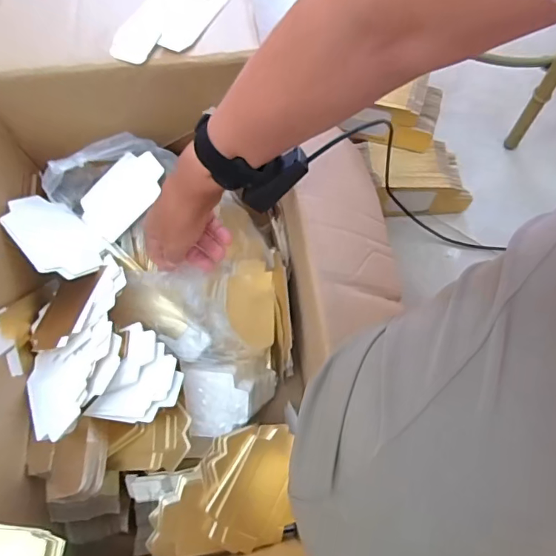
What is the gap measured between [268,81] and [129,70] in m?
0.269

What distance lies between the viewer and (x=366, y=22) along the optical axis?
26.9 cm

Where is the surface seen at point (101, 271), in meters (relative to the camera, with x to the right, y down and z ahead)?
(-0.211, -0.008, 0.559)

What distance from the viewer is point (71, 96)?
0.535m

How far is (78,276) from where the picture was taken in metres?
0.537

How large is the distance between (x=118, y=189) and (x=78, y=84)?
0.125m

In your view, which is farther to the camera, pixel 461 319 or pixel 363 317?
pixel 363 317

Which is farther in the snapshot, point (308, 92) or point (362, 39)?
point (308, 92)

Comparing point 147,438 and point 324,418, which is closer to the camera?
point 324,418

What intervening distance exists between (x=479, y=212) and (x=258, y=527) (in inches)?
22.26

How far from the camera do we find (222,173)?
0.396 meters

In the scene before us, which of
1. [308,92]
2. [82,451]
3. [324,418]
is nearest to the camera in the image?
[324,418]

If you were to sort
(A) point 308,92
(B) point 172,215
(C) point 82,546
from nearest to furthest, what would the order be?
(A) point 308,92 < (B) point 172,215 < (C) point 82,546

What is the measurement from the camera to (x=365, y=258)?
1.658 ft

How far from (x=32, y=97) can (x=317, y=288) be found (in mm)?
383

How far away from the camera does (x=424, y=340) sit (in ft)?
0.799

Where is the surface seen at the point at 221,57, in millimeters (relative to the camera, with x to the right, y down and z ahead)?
(-62, -244, 517)

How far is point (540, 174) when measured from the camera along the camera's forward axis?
74.4 cm

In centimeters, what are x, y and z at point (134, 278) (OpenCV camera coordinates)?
(-16.9, 0.0, 54.7)

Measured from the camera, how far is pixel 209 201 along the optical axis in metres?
0.430

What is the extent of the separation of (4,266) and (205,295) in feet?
0.756

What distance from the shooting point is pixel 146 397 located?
0.486 metres

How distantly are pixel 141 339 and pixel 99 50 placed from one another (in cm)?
32.1
